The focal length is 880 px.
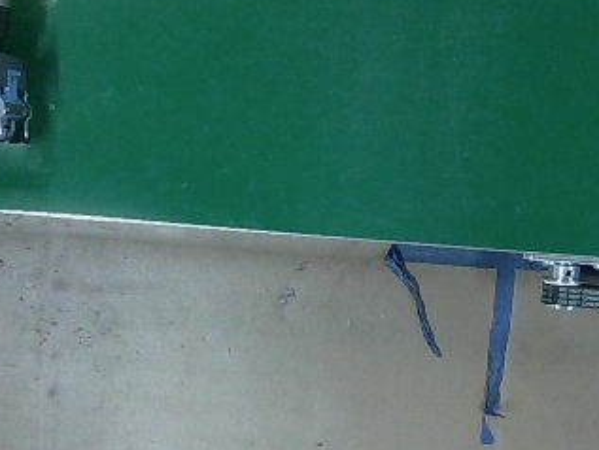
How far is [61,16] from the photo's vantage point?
425 millimetres

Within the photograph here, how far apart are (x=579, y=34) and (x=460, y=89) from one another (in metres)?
0.058

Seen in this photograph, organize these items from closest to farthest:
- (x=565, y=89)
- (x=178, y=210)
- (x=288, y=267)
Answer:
(x=565, y=89)
(x=178, y=210)
(x=288, y=267)

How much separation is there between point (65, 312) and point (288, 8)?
0.694 feet

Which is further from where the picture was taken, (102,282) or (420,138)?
(102,282)

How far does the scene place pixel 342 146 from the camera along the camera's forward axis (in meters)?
0.403

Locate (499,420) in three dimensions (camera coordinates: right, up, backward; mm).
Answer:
(108, -105, -461)

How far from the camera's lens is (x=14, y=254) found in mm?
501

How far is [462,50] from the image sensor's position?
1.293ft

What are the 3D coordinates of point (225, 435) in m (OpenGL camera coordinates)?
(-0.040, -0.116, -0.484)

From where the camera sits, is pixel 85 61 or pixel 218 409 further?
pixel 218 409

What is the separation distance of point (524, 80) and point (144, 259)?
226 mm

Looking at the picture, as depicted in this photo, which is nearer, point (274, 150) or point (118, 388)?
point (274, 150)

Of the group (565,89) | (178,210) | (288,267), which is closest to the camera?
(565,89)

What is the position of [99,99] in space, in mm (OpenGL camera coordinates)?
(-91, 58, -422)

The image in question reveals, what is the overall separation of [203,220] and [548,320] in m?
0.189

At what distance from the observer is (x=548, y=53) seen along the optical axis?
388 mm

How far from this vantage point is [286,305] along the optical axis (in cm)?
47.8

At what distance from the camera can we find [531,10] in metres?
0.389

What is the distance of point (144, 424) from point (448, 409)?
167mm

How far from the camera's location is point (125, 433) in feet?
1.617

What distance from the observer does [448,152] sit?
0.395 meters

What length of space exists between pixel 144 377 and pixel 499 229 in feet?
0.712
